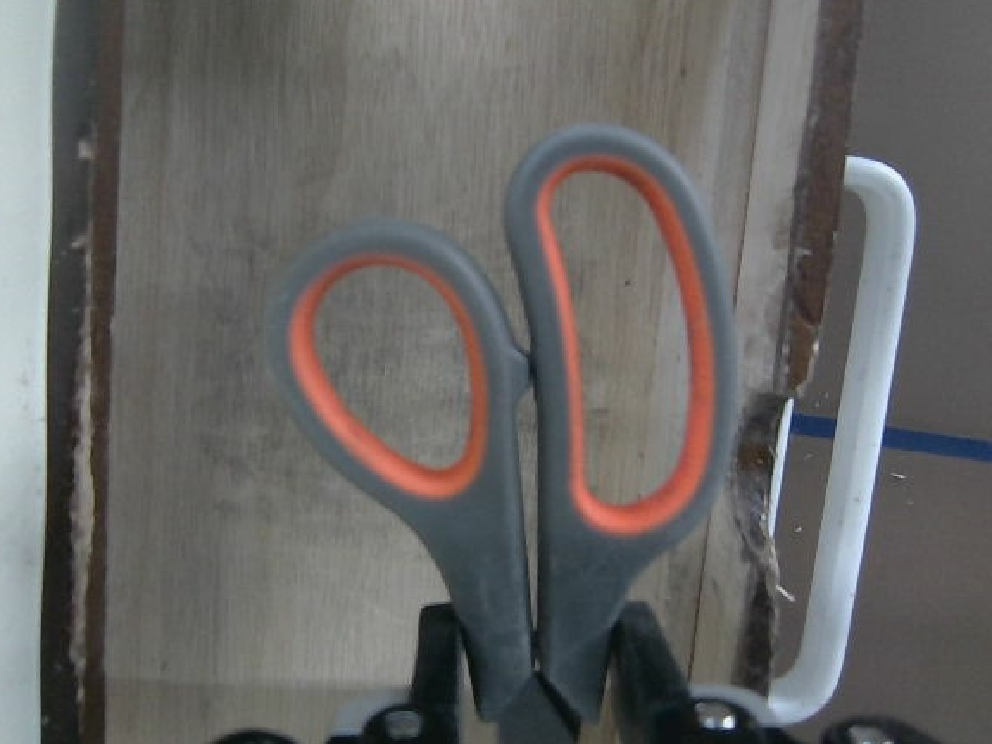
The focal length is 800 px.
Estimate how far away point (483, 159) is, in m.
0.24
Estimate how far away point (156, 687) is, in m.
0.27
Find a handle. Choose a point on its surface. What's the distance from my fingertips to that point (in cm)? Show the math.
Where the fingertips would meet: pixel (535, 655), depth ~ 16.0 cm
Handle: pixel (597, 541), depth ~ 13.6 cm
Ahead = object depth - fingertip depth = 13.6 - 16.0 = -2.4 cm
Right of the fingertips ~ 0.9 cm
Down from the fingertips ~ -2.8 cm
Total distance = sqrt(ahead**2 + right**2 + down**2) = sqrt((-2.4)**2 + 0.9**2 + (-2.8)**2) = 3.8 cm
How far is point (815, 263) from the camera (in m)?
0.18
